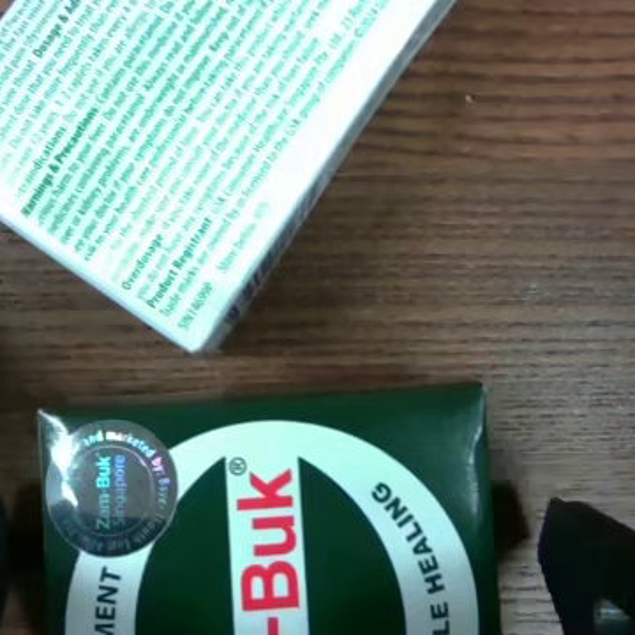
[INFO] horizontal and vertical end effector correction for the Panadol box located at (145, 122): left by 2.0 cm / up by 6.3 cm
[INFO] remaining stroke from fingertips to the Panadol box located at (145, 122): 1.0 cm
